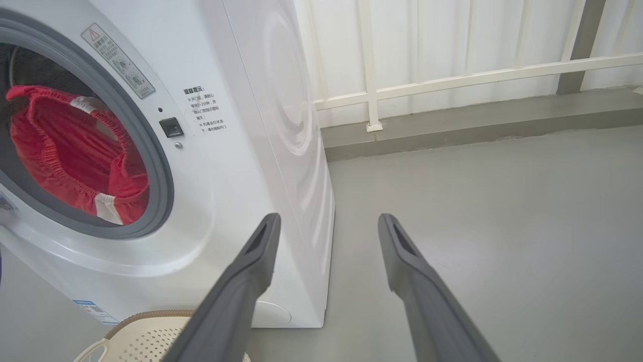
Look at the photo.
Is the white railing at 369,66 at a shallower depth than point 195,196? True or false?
false

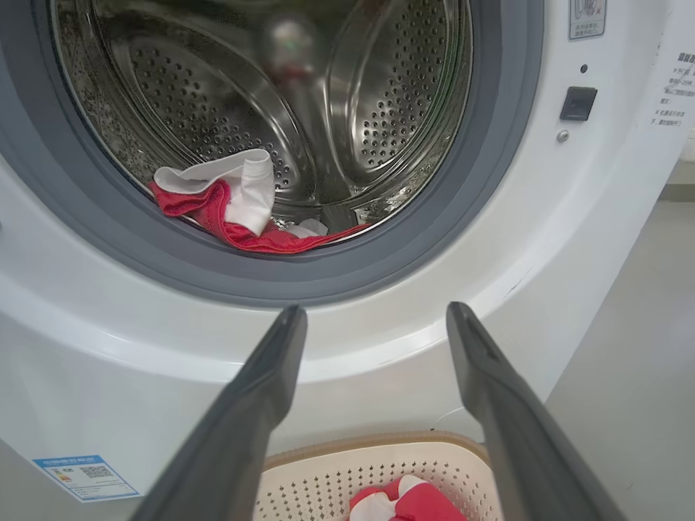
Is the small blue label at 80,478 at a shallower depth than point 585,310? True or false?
false

